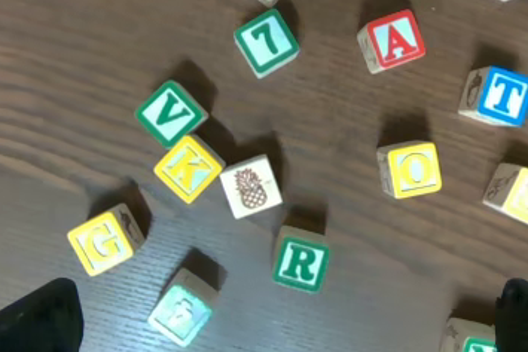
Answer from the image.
how far forward must the claw go to be level with the red-edged cube at x=388, y=37
[A] 126 mm [B] 217 mm
B
In this wrist-cam shot, is the pineapple drawing on the left or the right side of the fingers?
[A] right [B] left
B
Does the red-edged cube at x=388, y=37 lie left or right of the jaws?
[A] right [B] left
A
By how much, and which way, is the yellow cube at x=189, y=167 off to the side of the gripper?
[A] right 56 mm [B] left 56 mm
B
From where this photo was taken, how far away is the pineapple drawing?
[A] 179 mm [B] 111 mm [C] 289 mm
C
Please estimate how far the yellow cube at x=189, y=167 lies ahead of the gripper tips along its pointing axis.
[A] 263 mm [B] 385 mm [C] 179 mm
C
